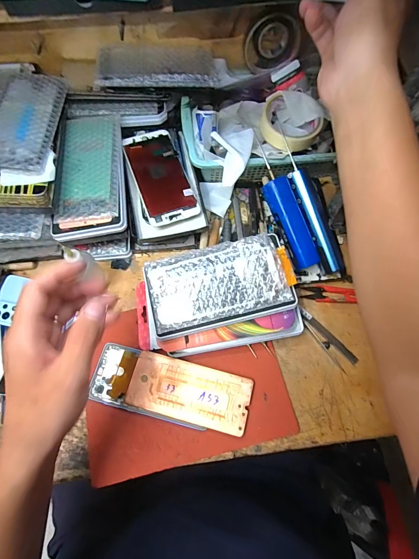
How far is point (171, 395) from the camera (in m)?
0.376
